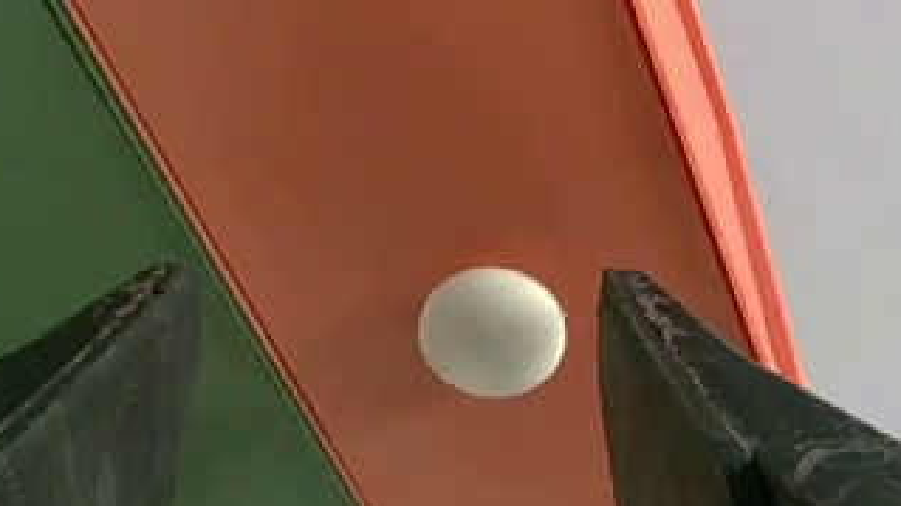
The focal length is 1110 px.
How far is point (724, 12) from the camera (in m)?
0.527
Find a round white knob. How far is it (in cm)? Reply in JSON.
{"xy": [490, 326], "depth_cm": 15.9}
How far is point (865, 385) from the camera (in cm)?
56.3
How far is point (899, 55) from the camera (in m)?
0.517
